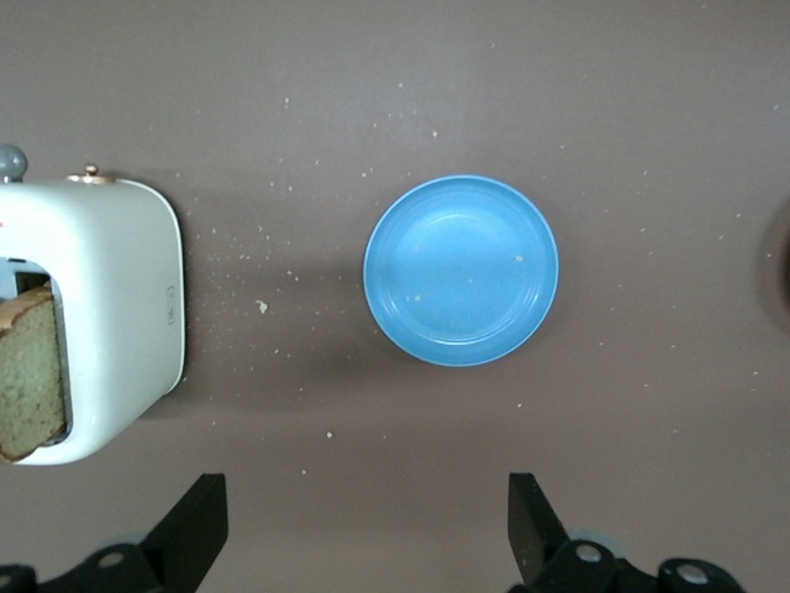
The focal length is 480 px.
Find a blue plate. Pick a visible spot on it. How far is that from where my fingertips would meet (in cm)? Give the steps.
Where the fingertips would meet: at (369, 482), depth ~ 16.4 cm
Blue plate: at (461, 269), depth ~ 50.4 cm
Ahead = object depth - fingertip depth = 50.4 - 16.4 = 34.0 cm
Right of the fingertips ~ 7.5 cm
Down from the fingertips ~ -9.6 cm
Total distance = sqrt(ahead**2 + right**2 + down**2) = sqrt(34.0**2 + 7.5**2 + (-9.6)**2) = 36.1 cm
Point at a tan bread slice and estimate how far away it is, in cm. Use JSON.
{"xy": [29, 384], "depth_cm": 33.2}
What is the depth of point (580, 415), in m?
0.56
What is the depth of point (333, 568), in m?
0.60
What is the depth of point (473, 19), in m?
0.45
